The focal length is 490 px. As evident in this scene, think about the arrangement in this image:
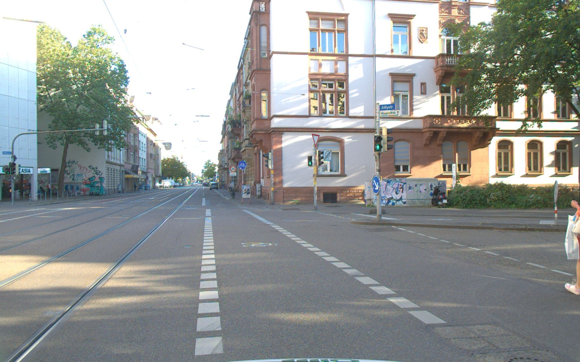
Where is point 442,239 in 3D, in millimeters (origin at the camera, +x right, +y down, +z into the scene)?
(3865, 1536, 12749)

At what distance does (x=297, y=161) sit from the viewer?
32.7 m

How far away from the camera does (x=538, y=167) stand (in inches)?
1427

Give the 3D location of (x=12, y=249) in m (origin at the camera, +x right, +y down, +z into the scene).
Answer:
(-6.77, 1.65, 11.71)

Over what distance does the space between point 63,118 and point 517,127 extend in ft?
146

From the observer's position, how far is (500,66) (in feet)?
88.7

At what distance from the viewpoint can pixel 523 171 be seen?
35739mm

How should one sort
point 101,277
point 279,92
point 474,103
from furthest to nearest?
point 279,92
point 474,103
point 101,277

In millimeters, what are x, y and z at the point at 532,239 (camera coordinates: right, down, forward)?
(6177, 1532, 12692)

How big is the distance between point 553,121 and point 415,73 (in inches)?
449

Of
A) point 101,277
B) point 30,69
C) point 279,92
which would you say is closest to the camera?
point 101,277

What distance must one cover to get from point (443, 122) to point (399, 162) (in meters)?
3.96

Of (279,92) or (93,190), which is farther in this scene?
(93,190)

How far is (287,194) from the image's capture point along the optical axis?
32.5m

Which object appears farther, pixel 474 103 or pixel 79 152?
pixel 79 152

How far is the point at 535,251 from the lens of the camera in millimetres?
10687

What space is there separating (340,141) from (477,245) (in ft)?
72.6

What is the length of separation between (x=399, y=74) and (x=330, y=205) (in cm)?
1036

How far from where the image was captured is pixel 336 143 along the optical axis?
3342cm

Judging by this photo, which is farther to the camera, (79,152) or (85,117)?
(79,152)

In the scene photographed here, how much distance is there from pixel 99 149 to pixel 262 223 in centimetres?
4662

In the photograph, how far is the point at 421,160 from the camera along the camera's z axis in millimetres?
34126

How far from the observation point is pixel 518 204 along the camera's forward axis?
26110 mm
